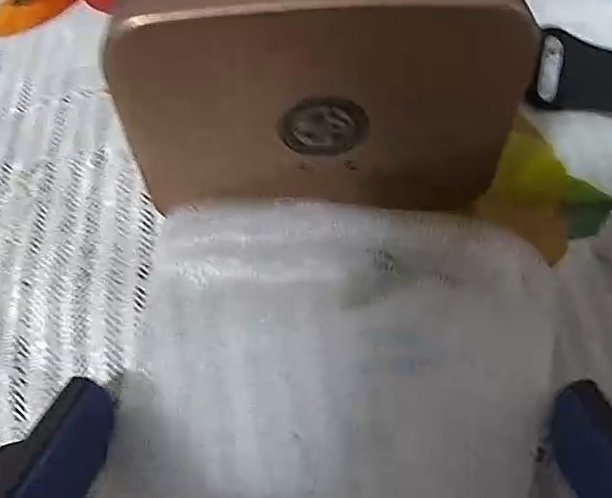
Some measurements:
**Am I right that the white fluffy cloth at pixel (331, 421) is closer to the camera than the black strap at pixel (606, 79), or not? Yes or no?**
yes

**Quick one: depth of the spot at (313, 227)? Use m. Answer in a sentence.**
The spot at (313, 227) sits 0.135 meters from the camera.

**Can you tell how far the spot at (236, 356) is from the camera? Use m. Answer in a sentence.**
The range from the camera to the spot at (236, 356) is 0.123 meters.

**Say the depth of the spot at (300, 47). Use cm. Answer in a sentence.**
The depth of the spot at (300, 47) is 9.6 centimeters.

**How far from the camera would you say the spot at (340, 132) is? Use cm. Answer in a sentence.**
In this image, the depth of the spot at (340, 132) is roughly 11.4 centimeters.

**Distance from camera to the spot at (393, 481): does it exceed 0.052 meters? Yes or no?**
yes

